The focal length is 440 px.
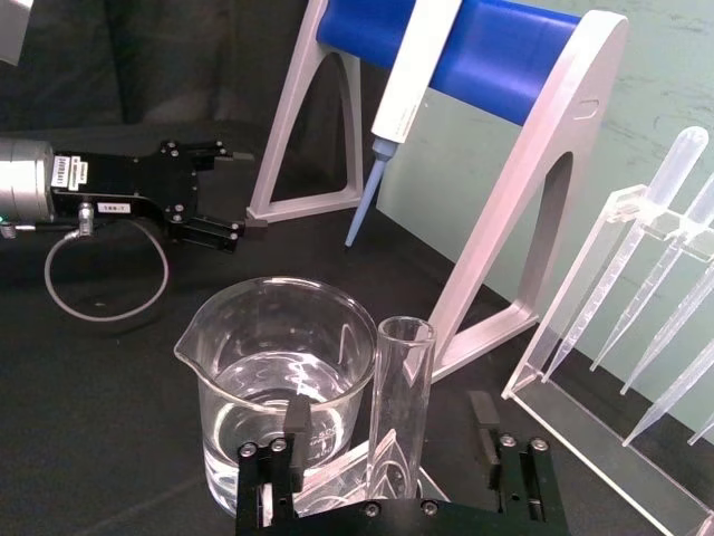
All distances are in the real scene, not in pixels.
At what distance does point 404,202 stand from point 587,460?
729mm

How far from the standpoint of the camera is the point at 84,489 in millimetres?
259

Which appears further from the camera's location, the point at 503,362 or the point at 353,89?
the point at 353,89

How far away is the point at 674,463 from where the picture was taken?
1.115 feet

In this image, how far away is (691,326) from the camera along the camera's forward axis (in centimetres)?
61.4

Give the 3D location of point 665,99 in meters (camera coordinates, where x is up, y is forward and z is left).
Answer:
(0.221, 0.568, -0.404)

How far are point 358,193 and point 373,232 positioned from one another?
0.242 ft

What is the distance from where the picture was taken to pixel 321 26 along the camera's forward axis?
1.431ft

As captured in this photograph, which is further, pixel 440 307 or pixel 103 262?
pixel 103 262

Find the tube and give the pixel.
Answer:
(401, 403)

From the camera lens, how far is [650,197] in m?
0.259

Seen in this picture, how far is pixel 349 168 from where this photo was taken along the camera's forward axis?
1.905 feet

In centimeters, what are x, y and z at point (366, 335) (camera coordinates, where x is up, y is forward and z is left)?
(-3.6, 23.6, -0.6)

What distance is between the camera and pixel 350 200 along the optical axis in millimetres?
598

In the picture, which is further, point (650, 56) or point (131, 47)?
point (131, 47)

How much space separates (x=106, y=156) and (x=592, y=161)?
2.094 feet

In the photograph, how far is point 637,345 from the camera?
67.6 centimetres

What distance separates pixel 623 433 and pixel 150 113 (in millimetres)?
778
